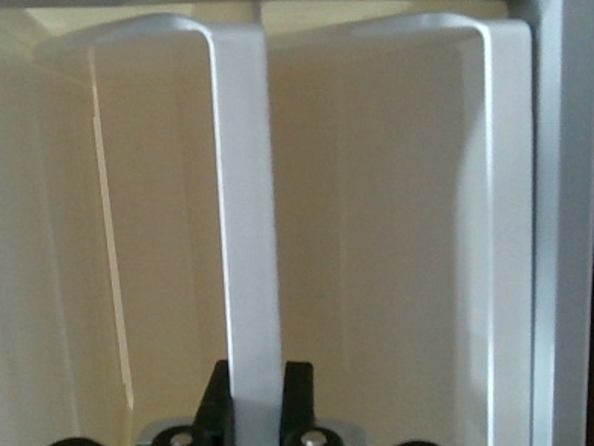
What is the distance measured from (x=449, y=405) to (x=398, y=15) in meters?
0.125

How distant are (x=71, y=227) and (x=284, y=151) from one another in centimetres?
11.4

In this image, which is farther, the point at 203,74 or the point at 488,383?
the point at 488,383

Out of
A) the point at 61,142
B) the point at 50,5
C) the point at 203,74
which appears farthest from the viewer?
the point at 61,142

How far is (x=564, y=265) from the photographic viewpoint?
0.147 meters

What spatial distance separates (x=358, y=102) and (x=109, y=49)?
0.124 meters

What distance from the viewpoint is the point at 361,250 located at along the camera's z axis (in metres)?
0.249

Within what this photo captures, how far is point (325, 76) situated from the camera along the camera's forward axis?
0.933 ft

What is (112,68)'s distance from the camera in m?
0.224

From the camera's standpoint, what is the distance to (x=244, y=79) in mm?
122

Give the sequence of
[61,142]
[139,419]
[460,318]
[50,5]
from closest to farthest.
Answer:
[50,5], [460,318], [61,142], [139,419]

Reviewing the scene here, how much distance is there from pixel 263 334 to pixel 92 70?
0.159 m

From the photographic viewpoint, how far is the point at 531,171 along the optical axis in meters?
0.146

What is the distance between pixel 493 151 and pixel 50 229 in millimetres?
139

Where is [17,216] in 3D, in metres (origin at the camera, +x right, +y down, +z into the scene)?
(-0.075, -0.002, 0.156)

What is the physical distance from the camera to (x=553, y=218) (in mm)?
145

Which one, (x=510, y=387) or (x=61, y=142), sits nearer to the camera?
(x=510, y=387)

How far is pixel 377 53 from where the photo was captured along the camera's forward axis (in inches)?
8.04

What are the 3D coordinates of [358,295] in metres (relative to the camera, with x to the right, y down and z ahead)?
(0.027, 0.031, 0.255)

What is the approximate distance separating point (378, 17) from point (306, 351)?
20.1cm

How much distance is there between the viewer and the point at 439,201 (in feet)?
0.600

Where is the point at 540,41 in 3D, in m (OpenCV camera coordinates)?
(0.059, -0.044, 0.139)

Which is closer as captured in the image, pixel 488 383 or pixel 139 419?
pixel 488 383
